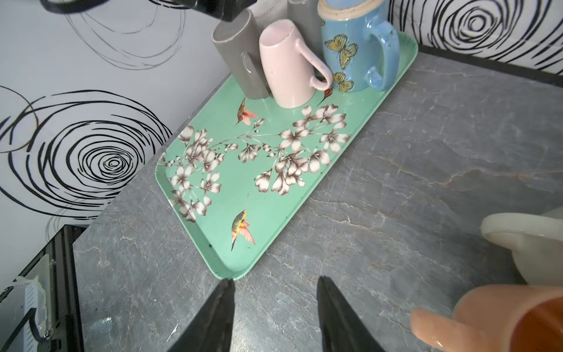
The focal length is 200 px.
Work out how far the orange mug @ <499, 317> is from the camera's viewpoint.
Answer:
About 13.4 cm from the camera.
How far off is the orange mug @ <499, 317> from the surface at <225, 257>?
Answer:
Just about 27.8 cm.
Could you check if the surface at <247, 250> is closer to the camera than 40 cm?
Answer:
yes
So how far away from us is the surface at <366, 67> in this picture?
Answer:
The camera is 27.6 cm from the surface at <366, 67>.
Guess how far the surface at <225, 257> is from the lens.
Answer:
Depth: 29.2 cm.
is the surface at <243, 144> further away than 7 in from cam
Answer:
yes
